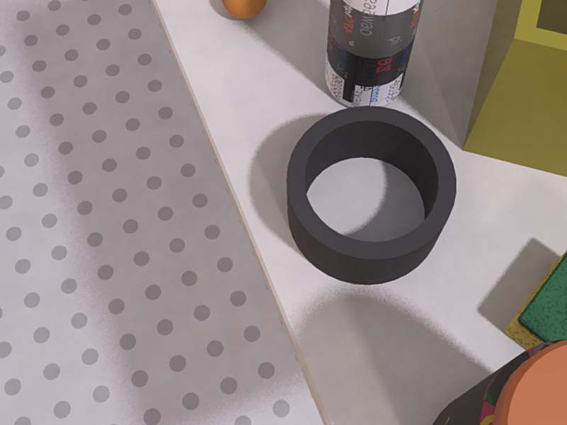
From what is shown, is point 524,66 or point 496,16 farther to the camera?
point 496,16

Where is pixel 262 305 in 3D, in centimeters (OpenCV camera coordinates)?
(-3.2, 14.1, 108.2)

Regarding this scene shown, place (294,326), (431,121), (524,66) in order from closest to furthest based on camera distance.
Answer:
(524,66) < (294,326) < (431,121)

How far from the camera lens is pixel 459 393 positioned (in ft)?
1.33

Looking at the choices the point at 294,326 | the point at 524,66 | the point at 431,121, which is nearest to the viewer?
the point at 524,66

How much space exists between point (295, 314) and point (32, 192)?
848 mm

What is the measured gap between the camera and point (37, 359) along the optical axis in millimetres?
1056

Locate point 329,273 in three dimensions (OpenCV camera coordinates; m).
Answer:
(0.027, 0.036, 0.430)

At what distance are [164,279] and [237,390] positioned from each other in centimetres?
20.4

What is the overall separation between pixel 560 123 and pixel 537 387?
199 millimetres

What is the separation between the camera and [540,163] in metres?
0.45

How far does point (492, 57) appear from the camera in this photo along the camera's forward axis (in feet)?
1.42

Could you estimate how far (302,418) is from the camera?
3.337 feet

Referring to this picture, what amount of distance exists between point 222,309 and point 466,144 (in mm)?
684

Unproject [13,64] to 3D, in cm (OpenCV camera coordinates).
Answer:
(-47.2, -25.9, 125.6)

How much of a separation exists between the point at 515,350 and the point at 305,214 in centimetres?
14.7

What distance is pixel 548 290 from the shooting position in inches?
15.57

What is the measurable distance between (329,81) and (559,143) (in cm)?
14.9

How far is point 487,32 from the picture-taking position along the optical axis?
501mm

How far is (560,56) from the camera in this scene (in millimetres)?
357

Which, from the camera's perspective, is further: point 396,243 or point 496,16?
point 496,16

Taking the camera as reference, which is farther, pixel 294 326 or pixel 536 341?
pixel 294 326

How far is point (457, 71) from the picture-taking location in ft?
1.60
